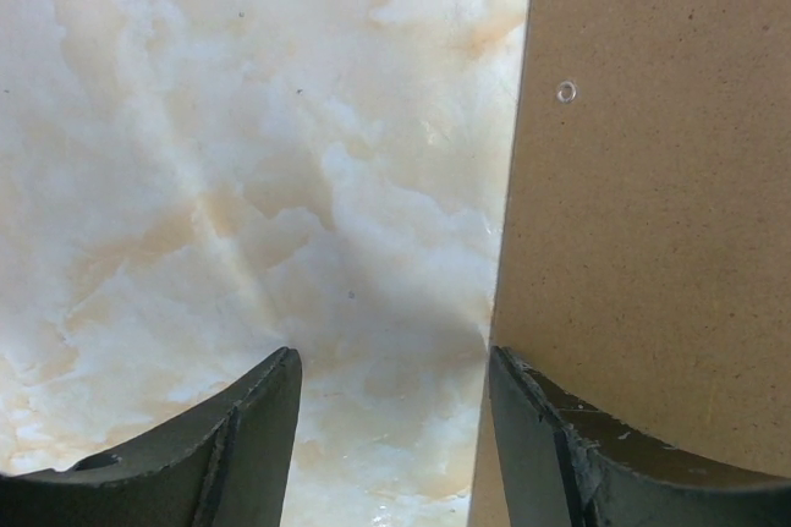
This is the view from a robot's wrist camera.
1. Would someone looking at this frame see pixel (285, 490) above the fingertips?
No.
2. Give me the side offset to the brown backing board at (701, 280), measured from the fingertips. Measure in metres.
0.085 m right.
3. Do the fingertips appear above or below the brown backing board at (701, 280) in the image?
Below.
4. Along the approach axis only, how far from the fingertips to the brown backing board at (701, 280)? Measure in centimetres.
1.6 cm.
